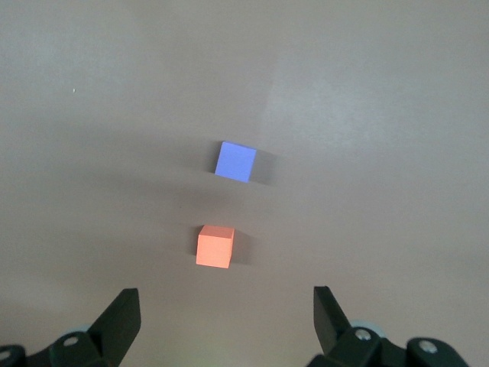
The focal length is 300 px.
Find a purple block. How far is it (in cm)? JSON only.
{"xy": [235, 160], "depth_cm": 52.4}
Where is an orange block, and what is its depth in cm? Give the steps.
Location: (215, 246)
Endpoints: (212, 266), (217, 226)
Apparent span = √((217 − 212)² + (266 − 226)²) = 40 px
Physical span ≈ 7.8 cm
Depth = focal length × physical span ÷ apparent span = 300 × 7.8 ÷ 40 = 58.5 cm
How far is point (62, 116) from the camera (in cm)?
58.6
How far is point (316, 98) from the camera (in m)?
0.550
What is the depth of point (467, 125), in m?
0.542
